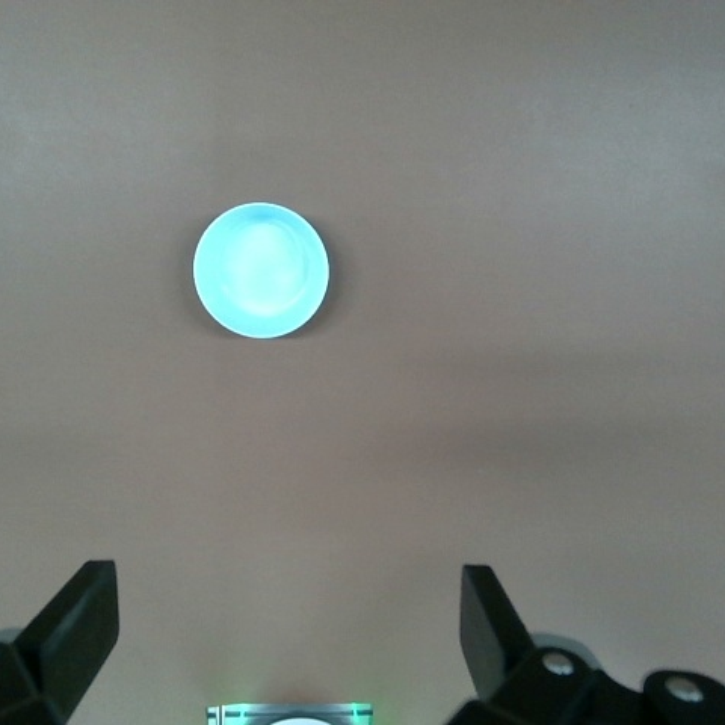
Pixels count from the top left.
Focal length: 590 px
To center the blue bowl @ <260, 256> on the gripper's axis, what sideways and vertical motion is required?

Left 5.5 cm and up 11.7 cm

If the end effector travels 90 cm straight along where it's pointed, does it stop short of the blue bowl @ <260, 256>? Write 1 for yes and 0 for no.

0

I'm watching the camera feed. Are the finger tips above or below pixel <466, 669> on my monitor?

Above

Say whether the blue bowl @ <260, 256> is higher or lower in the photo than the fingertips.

Higher

